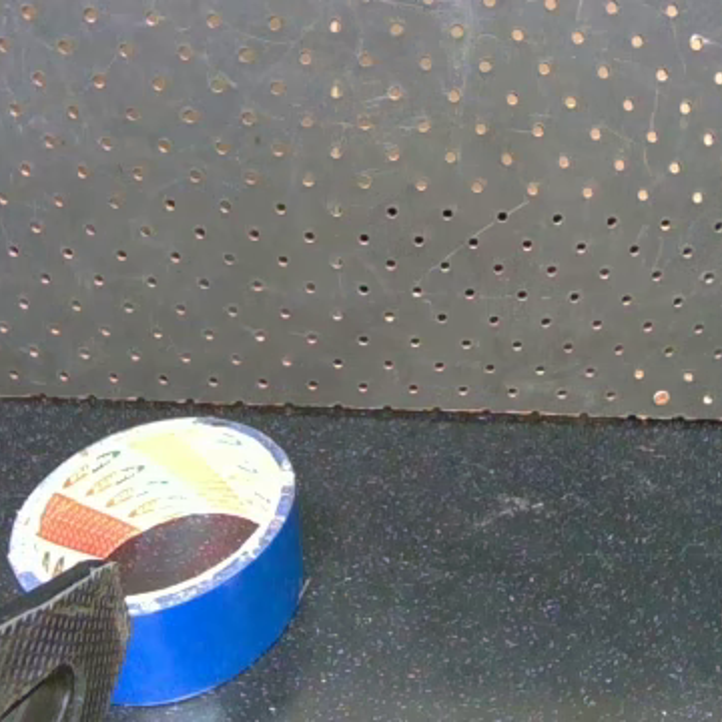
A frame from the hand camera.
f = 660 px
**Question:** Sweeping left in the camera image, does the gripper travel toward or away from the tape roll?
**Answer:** toward

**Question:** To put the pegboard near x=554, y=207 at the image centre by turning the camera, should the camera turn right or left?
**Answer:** right

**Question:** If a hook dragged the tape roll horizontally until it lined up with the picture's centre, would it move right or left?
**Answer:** right

